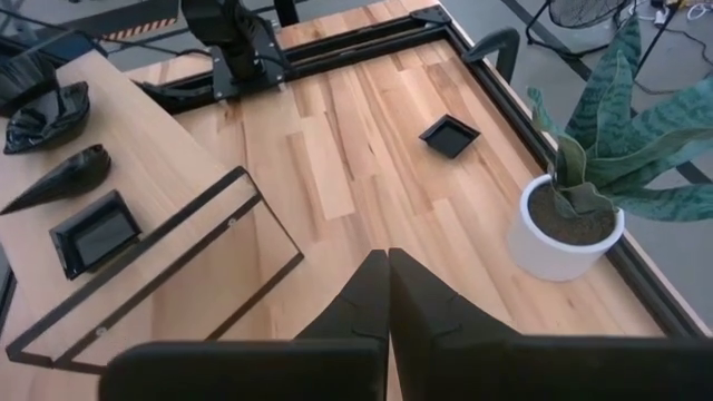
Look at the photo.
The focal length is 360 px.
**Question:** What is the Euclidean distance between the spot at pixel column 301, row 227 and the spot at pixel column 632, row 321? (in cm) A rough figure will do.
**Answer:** 38 cm

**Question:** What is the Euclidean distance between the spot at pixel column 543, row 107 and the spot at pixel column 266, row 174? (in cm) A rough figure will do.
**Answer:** 39 cm

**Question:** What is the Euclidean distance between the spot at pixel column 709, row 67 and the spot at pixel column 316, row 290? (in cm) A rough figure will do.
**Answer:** 223 cm

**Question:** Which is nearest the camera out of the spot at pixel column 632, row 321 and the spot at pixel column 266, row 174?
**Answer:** The spot at pixel column 632, row 321

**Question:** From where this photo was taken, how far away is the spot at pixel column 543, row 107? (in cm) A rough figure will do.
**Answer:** 24 cm

